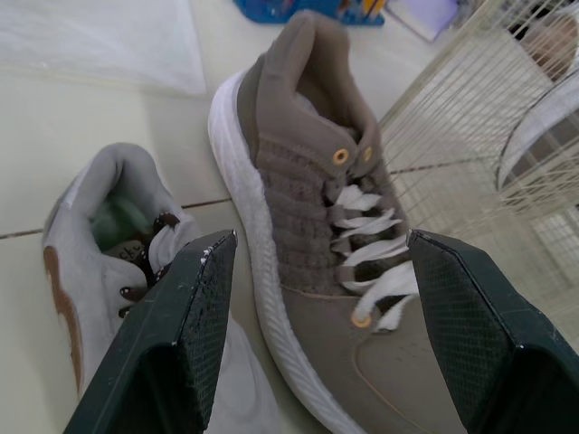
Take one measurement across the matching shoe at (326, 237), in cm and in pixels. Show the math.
True size ≈ 8.9 cm
Edges: (252, 258), (404, 216)
Size in pixels = √((404 - 252)² + (258 - 216)²) = 158 px
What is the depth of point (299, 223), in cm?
17.6
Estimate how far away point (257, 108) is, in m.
0.191
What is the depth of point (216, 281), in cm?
7.9
